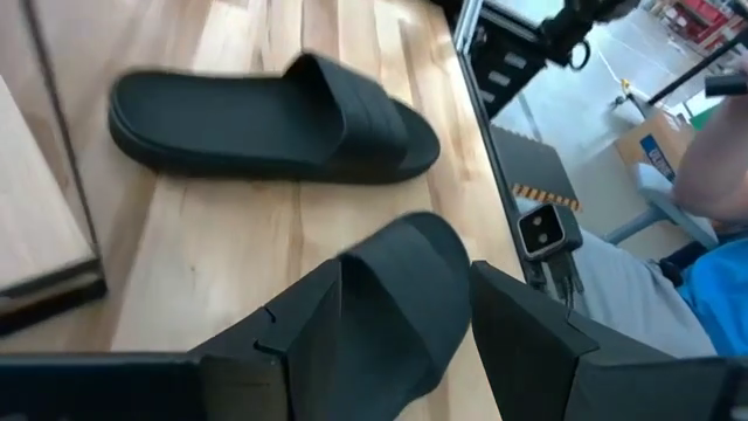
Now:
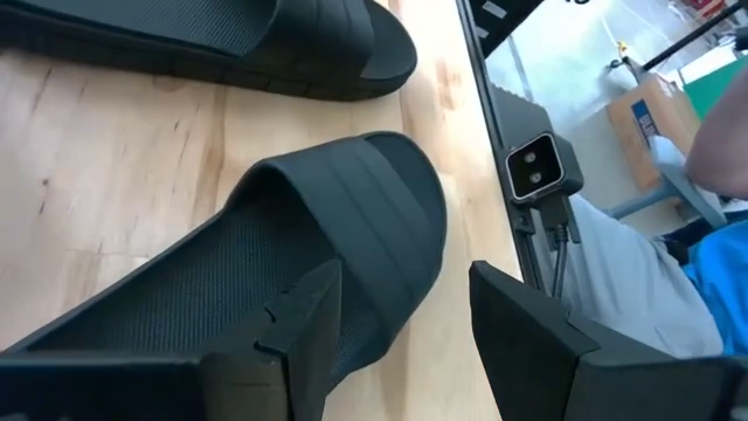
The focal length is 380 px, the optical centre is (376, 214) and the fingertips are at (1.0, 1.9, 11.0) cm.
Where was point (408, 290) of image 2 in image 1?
[449, 336]
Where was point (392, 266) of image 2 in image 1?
[435, 316]
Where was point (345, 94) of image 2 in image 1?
[387, 180]
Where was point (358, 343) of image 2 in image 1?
[412, 382]
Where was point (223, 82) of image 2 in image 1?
[298, 178]
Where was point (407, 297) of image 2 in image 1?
[449, 342]
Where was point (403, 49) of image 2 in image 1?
[430, 143]
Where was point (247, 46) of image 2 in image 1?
[320, 156]
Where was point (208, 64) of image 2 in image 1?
[293, 171]
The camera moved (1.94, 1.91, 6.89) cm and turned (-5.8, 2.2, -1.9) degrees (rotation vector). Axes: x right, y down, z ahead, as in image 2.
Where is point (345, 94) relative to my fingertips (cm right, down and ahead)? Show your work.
Match in image 1: (387, 180)
Lens distortion: small
With the camera's turn undone = (387, 180) rotated by (5.8, -2.2, 1.9) degrees = (374, 141)
Disparity in y = 141 - 94 = 47 px
Pixels from centre = 141 - 214 = -73 px
Depth = (focal length * move down - pixels from centre * move ahead) / disparity = (380 * 1.91 - (-73) * 6.89) / 47 = (725.8 - (-502.97)) / 47 = 1228.77 / 47 = 26.1 cm
Right of the camera = (x - centre x) * depth / focal length = (345 - 376) * 26.1 / 380 = -2.1 cm
Down from the camera = (y - centre y) * depth / focal length = (94 - 214) * 26.1 / 380 = -8.2 cm
Offset = (right, down, depth) - fingertips = (-2.1, -8.2, 26.1) - (1.0, 1.9, 11.0) = (-3.1, -10.1, 15.1) cm
Between the fingers? no
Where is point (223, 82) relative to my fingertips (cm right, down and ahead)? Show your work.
Match in image 1: (298, 178)
Lens distortion: small
With the camera's turn undone = (298, 178) rotated by (5.8, -2.2, 1.9) degrees = (283, 135)
Disparity in x = 283 - 223 = 60 px
Pixels from centre = 283 - 376 = -93 px
Depth = (focal length * move right - pixels from centre * move ahead) / disparity = (380 * 1.94 - (-93) * 6.89) / 60 = (737.2 - (-640.77)) / 60 = 1377.97 / 60 = 23.0 cm
Right of the camera = (x - centre x) * depth / focal length = (223 - 376) * 23.0 / 380 = -9.3 cm
Down from the camera = (y - centre y) * depth / focal length = (82 - 214) * 23.0 / 380 = -8.0 cm
Offset = (right, down, depth) - fingertips = (-9.3, -8.0, 23.0) - (1.0, 1.9, 11.0) = (-10.3, -9.9, 12.0) cm
Between the fingers? no
